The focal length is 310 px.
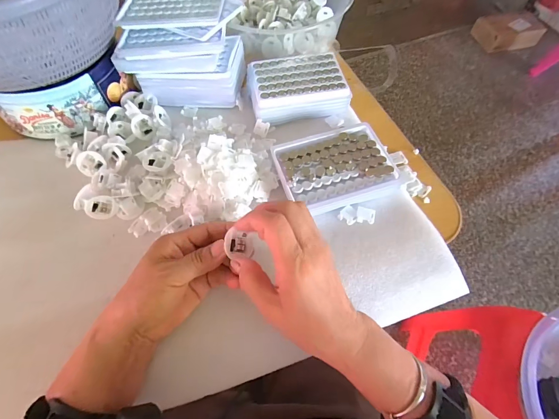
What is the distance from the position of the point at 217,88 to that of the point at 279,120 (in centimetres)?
9.2

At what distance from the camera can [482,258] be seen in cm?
110.3

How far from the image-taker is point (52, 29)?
0.31 meters

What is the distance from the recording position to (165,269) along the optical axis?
0.26 meters

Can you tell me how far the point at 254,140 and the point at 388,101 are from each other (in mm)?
1273

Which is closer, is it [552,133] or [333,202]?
[333,202]

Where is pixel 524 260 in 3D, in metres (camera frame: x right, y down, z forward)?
(0.872, 0.180, 1.103)

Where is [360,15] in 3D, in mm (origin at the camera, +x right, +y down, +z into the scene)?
(465, -1119, 1788)

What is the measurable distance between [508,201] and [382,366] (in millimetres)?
1299

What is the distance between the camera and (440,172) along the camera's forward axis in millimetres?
1280

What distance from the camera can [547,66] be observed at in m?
1.55

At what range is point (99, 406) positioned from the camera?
24.5cm

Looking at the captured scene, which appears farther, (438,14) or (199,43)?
(438,14)

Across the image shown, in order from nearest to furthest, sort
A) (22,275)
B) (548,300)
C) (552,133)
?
(22,275), (548,300), (552,133)

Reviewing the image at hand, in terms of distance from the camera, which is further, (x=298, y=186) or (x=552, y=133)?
(x=552, y=133)

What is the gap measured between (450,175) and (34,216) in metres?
1.34

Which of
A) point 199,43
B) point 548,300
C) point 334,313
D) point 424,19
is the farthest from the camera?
point 424,19

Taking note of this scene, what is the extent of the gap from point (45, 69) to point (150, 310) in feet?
0.95

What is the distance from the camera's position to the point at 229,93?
41.8 cm

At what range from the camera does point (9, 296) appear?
312 millimetres

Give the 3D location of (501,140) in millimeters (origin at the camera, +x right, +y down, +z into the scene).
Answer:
(994, -308, 1387)

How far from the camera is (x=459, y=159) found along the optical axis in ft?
4.34

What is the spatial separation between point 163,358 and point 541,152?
5.557ft
